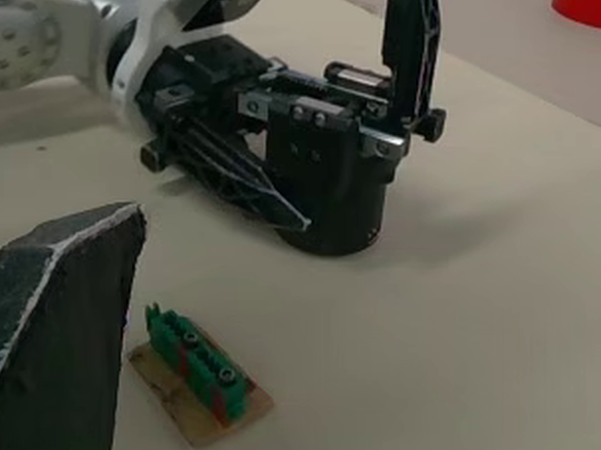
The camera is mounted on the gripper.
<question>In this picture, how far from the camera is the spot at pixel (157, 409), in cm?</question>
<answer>approximately 25.5 cm</answer>
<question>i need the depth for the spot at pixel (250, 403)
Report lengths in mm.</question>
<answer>approximately 258 mm</answer>
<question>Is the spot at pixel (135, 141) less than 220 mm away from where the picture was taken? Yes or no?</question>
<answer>no</answer>
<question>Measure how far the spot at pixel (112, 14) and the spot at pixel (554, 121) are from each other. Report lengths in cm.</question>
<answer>approximately 25.8 cm</answer>
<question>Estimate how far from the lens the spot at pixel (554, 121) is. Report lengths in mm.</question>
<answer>approximately 452 mm</answer>
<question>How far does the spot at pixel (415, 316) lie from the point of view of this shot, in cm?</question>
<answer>approximately 29.9 cm</answer>
